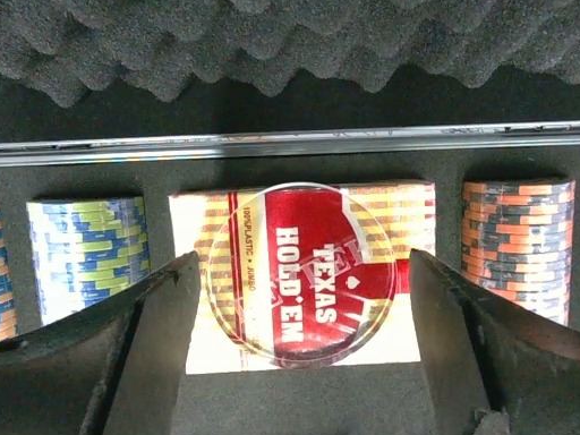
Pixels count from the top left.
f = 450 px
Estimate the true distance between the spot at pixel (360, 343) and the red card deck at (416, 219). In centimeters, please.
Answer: 4.9 cm
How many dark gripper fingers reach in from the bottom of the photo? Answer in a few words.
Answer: Two gripper fingers
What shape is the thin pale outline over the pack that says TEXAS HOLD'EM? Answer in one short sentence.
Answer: The outline is round, like a circle.
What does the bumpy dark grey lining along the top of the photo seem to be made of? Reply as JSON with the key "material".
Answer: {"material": "foam"}
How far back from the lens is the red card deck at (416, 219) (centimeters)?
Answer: 15.1 cm
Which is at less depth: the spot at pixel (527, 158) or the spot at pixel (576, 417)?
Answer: The spot at pixel (576, 417)
